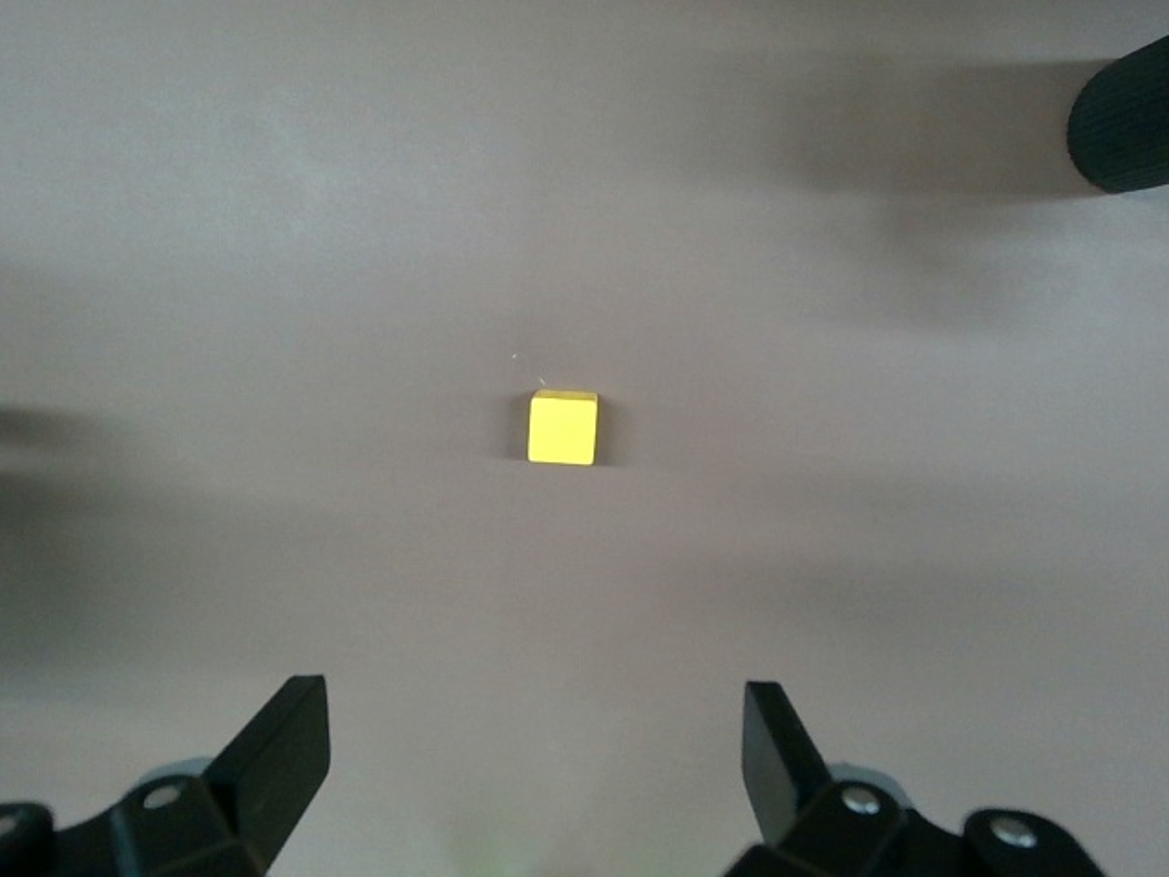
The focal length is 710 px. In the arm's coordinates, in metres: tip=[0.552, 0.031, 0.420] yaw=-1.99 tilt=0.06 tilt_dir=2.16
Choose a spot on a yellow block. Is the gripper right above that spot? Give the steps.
Yellow block: pixel (561, 428)
Where the gripper would land: (586, 436)
Error right in the image ~ -0.019 m
Error up in the image ~ 0.007 m
Image right, in the arm's axes = (cos(yaw), sin(yaw)) = (cos(-1.99), sin(-1.99)) = (-0.407, -0.913)
Image up, in the arm's axes = (-sin(yaw), cos(yaw)) = (0.913, -0.407)
Move = error right * image right + error up * image up = -0.019 * (-0.407, -0.913) + 0.007 * (0.913, -0.407) = (0.014, 0.014) m
Goal = tip + move = (0.552, 0.031) + (0.014, 0.014) = (0.566, 0.045) m
Distance to move = sqrt(0.014**2 + 0.014**2) = 0.01980 m
Lined up (within 0.02 m)? 0.01980 < 0.02, so yes
